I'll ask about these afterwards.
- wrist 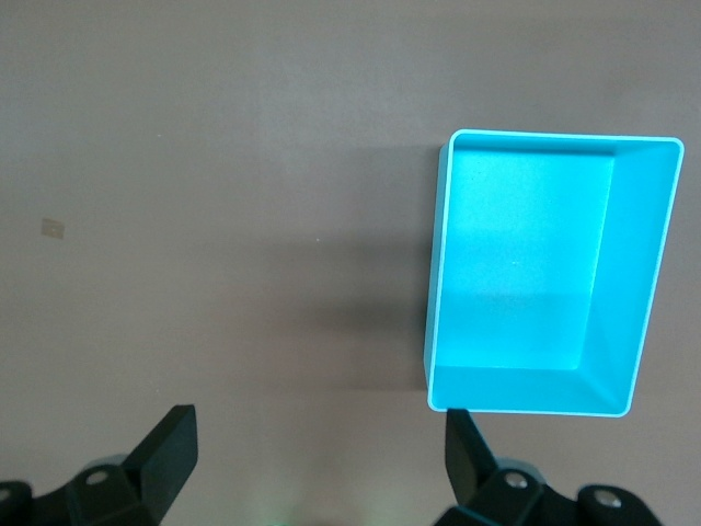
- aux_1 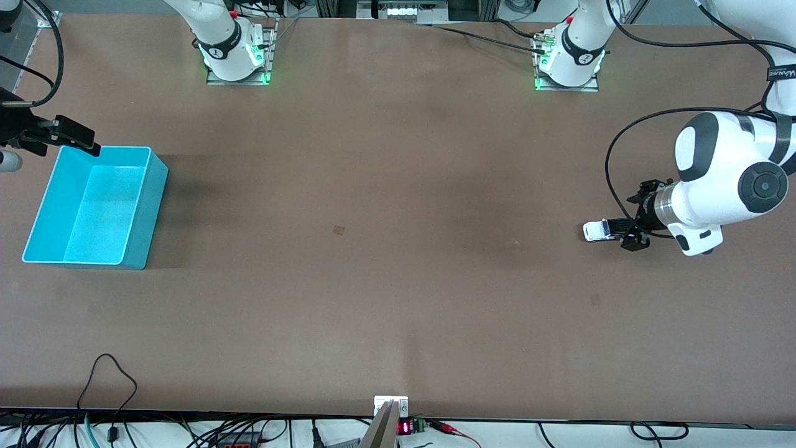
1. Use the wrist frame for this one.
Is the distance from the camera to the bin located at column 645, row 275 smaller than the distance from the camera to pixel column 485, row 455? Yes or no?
no
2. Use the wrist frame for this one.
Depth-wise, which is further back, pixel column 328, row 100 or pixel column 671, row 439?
pixel column 671, row 439
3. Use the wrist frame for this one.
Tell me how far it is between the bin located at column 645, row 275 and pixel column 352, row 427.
16.8 inches
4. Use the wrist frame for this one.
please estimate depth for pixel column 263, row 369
23.7 inches
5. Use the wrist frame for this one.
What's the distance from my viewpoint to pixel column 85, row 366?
23.8 inches
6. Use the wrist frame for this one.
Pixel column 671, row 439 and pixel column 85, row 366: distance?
33.8 inches
